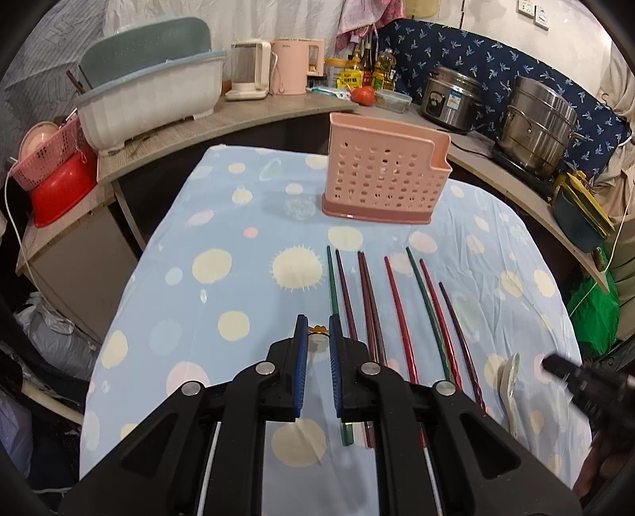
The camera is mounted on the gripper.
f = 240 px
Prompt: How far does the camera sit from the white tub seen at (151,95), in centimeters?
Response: 36.3 cm

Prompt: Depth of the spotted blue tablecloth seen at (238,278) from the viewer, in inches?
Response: 10.9 in

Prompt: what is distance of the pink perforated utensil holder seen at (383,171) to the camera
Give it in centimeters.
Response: 31.1 cm

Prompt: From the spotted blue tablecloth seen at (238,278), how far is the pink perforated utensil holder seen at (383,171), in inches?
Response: 9.2 in

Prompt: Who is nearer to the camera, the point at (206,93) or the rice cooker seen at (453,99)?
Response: The point at (206,93)

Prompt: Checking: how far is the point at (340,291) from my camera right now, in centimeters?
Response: 28.1 cm

